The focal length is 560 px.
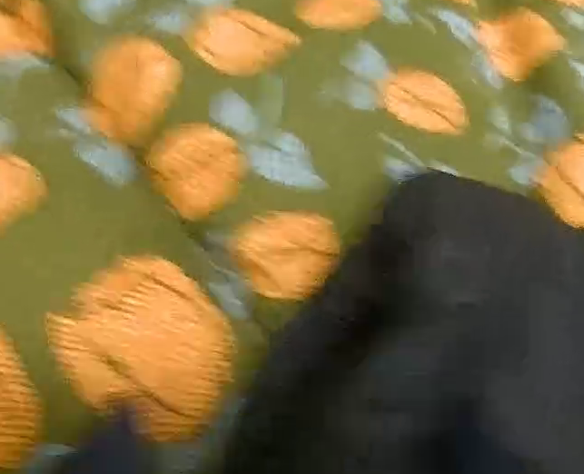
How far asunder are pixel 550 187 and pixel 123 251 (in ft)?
0.452

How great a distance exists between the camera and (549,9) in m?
0.220

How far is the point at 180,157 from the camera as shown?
0.160 metres

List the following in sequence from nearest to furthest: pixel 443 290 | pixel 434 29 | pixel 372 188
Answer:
1. pixel 443 290
2. pixel 372 188
3. pixel 434 29

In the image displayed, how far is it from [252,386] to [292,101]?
0.283 feet

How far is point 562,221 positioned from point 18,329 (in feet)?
0.502

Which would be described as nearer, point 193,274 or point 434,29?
point 193,274

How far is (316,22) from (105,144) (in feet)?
0.276

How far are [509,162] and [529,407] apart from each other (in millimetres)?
85

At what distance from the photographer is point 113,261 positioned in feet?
0.459

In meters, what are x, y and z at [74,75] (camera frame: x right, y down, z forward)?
(-0.075, -0.056, 0.179)

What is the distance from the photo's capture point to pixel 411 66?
0.186m

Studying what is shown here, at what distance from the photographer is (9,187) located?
141 millimetres

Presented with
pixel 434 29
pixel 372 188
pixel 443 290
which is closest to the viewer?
pixel 443 290

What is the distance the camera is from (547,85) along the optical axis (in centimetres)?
19.7

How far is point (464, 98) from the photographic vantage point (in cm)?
18.2

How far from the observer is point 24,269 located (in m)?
0.130

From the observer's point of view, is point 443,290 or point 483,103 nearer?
point 443,290

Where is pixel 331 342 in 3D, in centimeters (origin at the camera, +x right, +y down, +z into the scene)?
(1.0, 2.6, 13.4)

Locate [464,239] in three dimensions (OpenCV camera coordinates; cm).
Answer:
(4.5, 0.0, 14.1)

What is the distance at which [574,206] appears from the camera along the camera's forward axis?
0.175m

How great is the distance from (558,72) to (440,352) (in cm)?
14.2

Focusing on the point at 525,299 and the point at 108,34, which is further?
the point at 108,34
